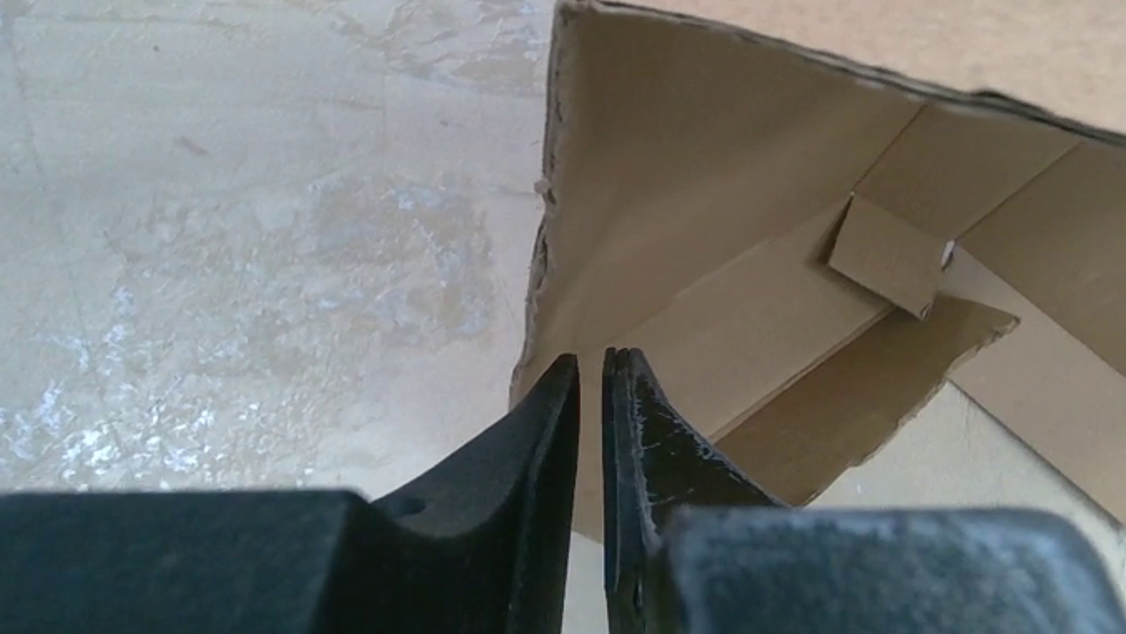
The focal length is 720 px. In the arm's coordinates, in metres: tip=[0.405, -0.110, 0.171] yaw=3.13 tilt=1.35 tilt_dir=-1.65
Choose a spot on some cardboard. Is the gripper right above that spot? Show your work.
Cardboard: pixel (930, 54)
Going straight down, the gripper lands at: (601, 361)
Error right in the picture ≈ 0.004 m
Error up in the picture ≈ -0.006 m, ignoring height (the point only appears above the landing spot because of the viewpoint)
Picture right, in the arm's axes = (cos(yaw), sin(yaw)) = (cos(3.13), sin(3.13)) = (-1.000, 0.012)
Picture up, in the arm's axes = (-sin(yaw), cos(yaw)) = (-0.012, -1.000)
Move = error right × picture right + error up × picture up = 0.004 × (-1.000, 0.012) + (-0.006) × (-0.012, -1.000) = (-0.004, 0.006) m
Target = tip + move = (0.405, -0.110) + (-0.004, 0.006) = (0.401, -0.104) m
Length of the move = √((-0.004)² + 0.006²) = 0.007 m
Lined up (within 0.02 m)? 0.007 < 0.02, so yes
